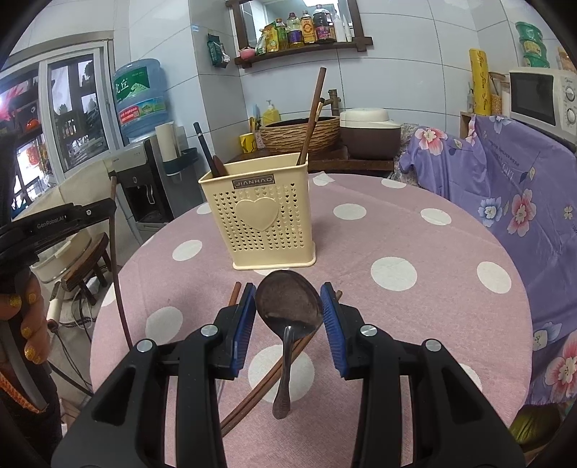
Estimate the true distance between the surface at column 186, row 291 and the round table @ column 397, row 324. Give it in centimeters. Roughly is fine. 30
Can you tell if the surface at column 230, row 235 is more than 51 centimeters away from the camera? No
Estimate the distance from the camera to the surface at column 401, row 196. Give it in centimeters. Roughly is fine. 47
Camera-to-round table @ column 397, row 324 range? Give it in centimeters. Roughly is fine. 22
